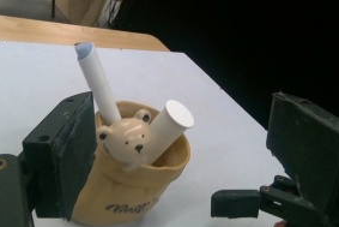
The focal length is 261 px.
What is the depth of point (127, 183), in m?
0.171
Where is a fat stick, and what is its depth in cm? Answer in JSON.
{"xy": [171, 120], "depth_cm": 18.9}
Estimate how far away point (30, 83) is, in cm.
28.8
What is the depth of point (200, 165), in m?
0.328
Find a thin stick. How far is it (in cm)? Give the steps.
Pixel: (97, 82)
Endpoints: (88, 85), (107, 78)
Apparent size = sqrt((107 - 88)^2 + (85 - 78)^2) = 20 px
Actual size: about 1.3 cm
Distance = focal length * actual size / apparent size = 261 * 1.3 / 20 = 17.0 cm
